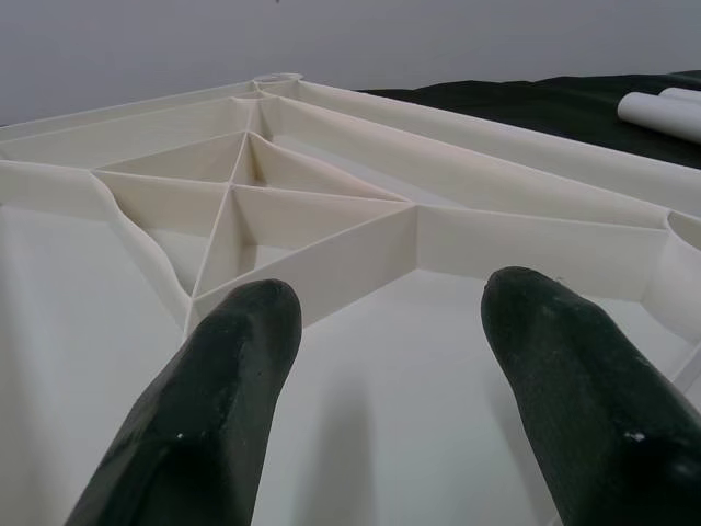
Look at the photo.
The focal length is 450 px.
Question: Which one's nearer, point <29, 376> or point <598, 235>?
Options: point <598, 235> | point <29, 376>
Answer: point <29, 376>

Question: i need the depth for point <642, 288>
Options: 7 in | 4 in
Answer: 7 in

Question: Report the depth value at point <191, 169>.
Options: 16 in | 11 in
Answer: 11 in

